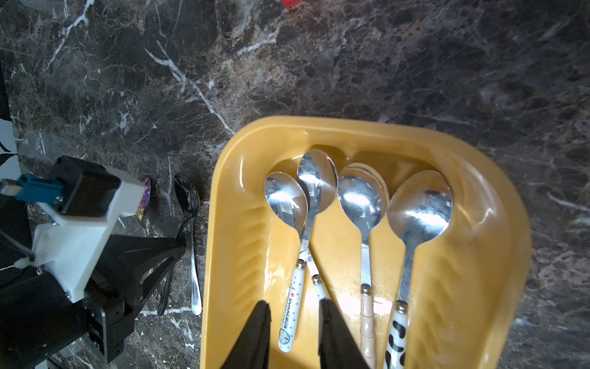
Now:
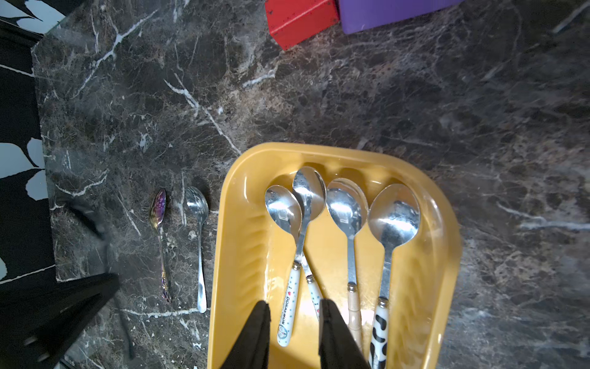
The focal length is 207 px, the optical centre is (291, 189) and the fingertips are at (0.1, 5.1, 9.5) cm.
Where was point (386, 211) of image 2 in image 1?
[410, 202]
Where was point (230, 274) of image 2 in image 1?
[226, 273]
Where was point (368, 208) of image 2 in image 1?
[389, 199]
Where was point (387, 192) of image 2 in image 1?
[415, 180]
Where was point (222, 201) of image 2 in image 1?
[214, 189]
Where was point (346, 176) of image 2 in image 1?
[364, 160]
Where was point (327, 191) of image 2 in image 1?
[339, 178]
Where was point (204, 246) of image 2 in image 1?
[195, 240]
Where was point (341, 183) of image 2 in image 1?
[357, 168]
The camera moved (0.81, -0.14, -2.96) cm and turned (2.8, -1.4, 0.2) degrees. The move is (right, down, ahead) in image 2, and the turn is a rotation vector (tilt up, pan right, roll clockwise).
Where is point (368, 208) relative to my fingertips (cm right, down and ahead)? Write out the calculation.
In image 1: (389, 199)
Lens distortion: small
Corrected for the turn = (389, 199) rotated by (-2.8, 1.4, -0.2) degrees = (396, 209)
Parallax in x = 396 − 368 = 28 px
Pixels from centre = 396 − 291 = 105 px
Depth = (focal length × move right − pixels from centre × move ahead) ÷ parallax = (207 × 0.81 − 105 × (-2.96)) ÷ 28 = (167.67 − (-310.8)) ÷ 28 = 478.47 ÷ 28 = 17.1 cm
Right of the camera = (x − centre x) × depth ÷ focal length = (368 − 291) × 17.1 ÷ 207 = 6.4 cm
Down from the camera = (y − centre y) × depth ÷ focal length = (208 − 189) × 17.1 ÷ 207 = 1.6 cm
From the fingertips = (right, down, depth) − fingertips = (6.4, 1.6, 17.1) − (0.1, 5.1, 9.5) = (6.3, -3.5, 7.6) cm
Between the fingers? no
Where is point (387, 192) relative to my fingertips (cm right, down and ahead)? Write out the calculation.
In image 1: (415, 180)
Lens distortion: small
Corrected for the turn = (415, 180) rotated by (-2.8, 1.4, -0.2) degrees = (422, 190)
Parallax in x = 422 − 387 = 35 px
Pixels from centre = 422 − 291 = 131 px
Depth = (focal length × move right − pixels from centre × move ahead) ÷ parallax = (207 × 0.81 − 131 × (-2.96)) ÷ 35 = (167.67 − (-387.76)) ÷ 35 = 555.43 ÷ 35 = 15.9 cm
Right of the camera = (x − centre x) × depth ÷ focal length = (387 − 291) × 15.9 ÷ 207 = 7.4 cm
Down from the camera = (y − centre y) × depth ÷ focal length = (192 − 189) × 15.9 ÷ 207 = 0.2 cm
From the fingertips = (right, down, depth) − fingertips = (7.4, 0.2, 15.9) − (0.1, 5.1, 9.5) = (7.3, -4.9, 6.4) cm
Between the fingers? no
